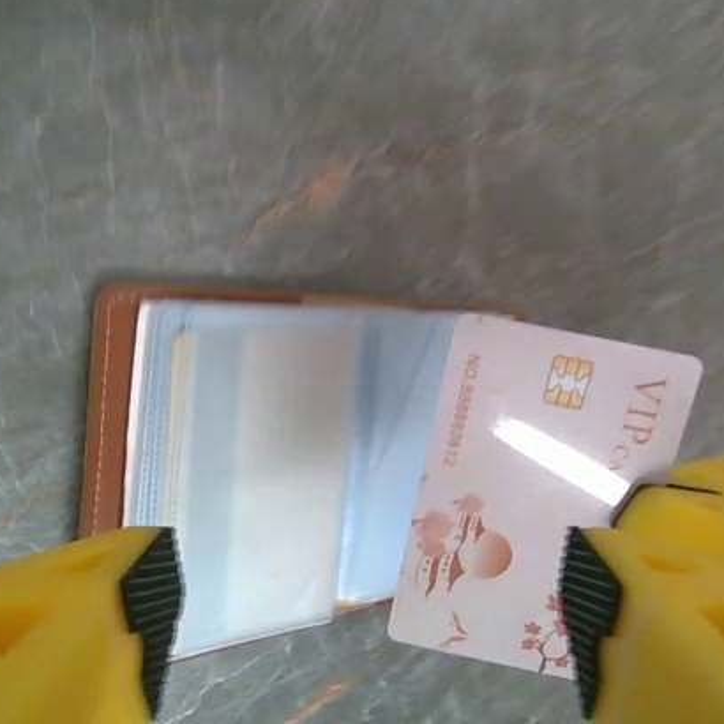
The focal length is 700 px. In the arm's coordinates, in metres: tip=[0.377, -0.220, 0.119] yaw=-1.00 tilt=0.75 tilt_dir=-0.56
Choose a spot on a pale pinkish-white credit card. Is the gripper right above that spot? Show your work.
Pale pinkish-white credit card: at (546, 486)
Going straight down, the gripper lands at: (108, 399)
Gap right in the picture ≈ 0.070 m
Gap up in the picture ≈ -0.018 m
Picture right, in the arm's axes = (cos(yaw), sin(yaw)) = (cos(-1.00), sin(-1.00)) = (0.540, -0.841)
Picture up, in the arm's axes = (-sin(yaw), cos(yaw)) = (0.841, 0.540)
Move = gap right * picture right + gap up * picture up = 0.070 * (0.540, -0.841) + (-0.018) * (0.841, 0.540) = (0.023, -0.069) m
Target = tip + move = (0.377, -0.220) + (0.023, -0.069) = (0.400, -0.289) m
Distance to move = sqrt(0.023^2 + (-0.069)^2) = 0.073 m
Lined up (within 0.02 m)? 0.073 >= 0.02, so no
